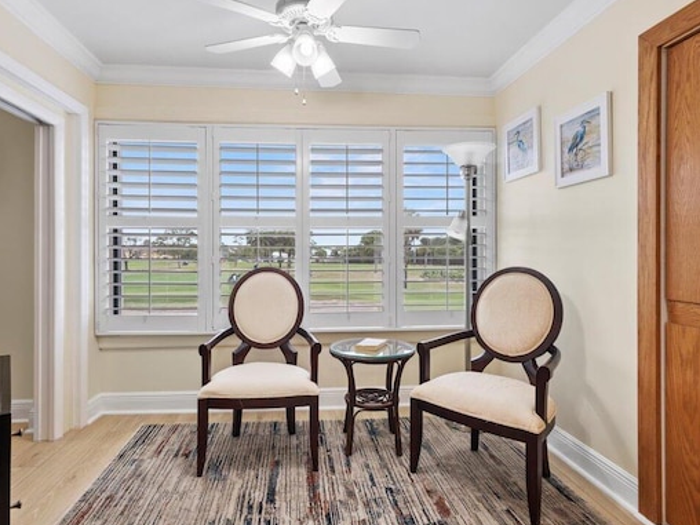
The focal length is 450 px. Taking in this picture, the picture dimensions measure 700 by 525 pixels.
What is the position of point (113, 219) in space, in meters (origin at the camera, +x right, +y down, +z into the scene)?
(-1.73, -0.31, 3.24)

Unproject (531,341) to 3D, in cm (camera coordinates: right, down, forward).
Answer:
(98, 43, 252)

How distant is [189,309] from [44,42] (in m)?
1.90

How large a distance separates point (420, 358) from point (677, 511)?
4.13ft

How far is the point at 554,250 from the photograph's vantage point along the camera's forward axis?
2.85 meters

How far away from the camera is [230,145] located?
3363 millimetres

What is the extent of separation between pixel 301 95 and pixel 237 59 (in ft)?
1.79

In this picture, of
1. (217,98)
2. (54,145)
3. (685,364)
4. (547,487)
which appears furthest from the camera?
(217,98)

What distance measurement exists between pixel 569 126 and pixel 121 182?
298 centimetres

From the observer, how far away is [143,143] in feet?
10.7

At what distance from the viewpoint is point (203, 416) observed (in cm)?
242

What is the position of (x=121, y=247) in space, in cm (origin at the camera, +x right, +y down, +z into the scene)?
(-167, -11, 324)

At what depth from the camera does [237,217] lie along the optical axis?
3.36 metres

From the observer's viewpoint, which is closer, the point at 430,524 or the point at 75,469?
the point at 430,524

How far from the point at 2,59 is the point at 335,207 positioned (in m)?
2.15

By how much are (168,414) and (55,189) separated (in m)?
1.76

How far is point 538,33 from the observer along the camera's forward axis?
2.86 meters

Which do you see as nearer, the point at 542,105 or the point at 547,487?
the point at 547,487

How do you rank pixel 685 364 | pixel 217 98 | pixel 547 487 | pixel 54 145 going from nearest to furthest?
pixel 685 364 → pixel 547 487 → pixel 54 145 → pixel 217 98

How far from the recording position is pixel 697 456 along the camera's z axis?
1861 millimetres

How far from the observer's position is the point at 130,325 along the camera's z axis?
10.8ft

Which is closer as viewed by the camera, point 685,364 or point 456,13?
point 685,364

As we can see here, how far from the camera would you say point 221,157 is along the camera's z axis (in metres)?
3.35
